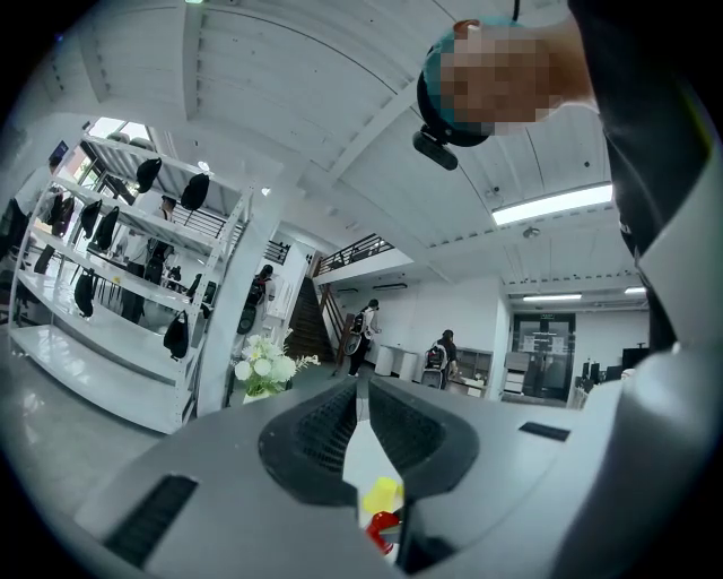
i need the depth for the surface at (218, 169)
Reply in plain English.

The estimated depth of the surface at (218, 169) from the camera is 2.011 m.

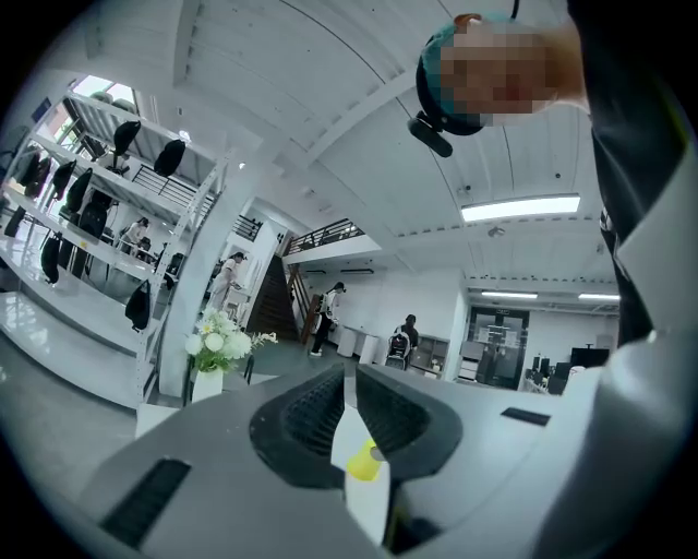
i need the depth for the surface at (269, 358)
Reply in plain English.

The estimated depth of the surface at (269, 358) from the camera is 2.188 m.

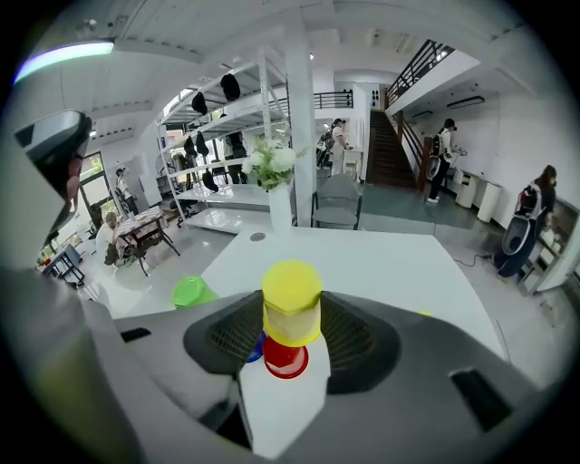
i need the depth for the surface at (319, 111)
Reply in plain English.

The estimated depth of the surface at (319, 111) from the camera is 4.504 m.

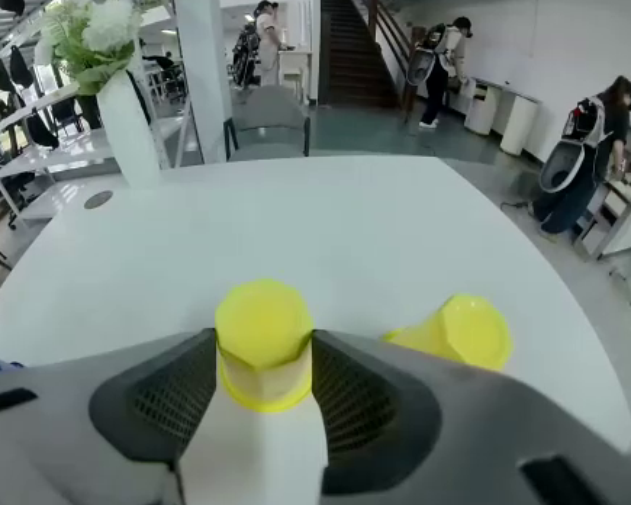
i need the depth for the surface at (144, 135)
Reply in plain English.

The estimated depth of the surface at (144, 135) from the camera is 0.253 m.

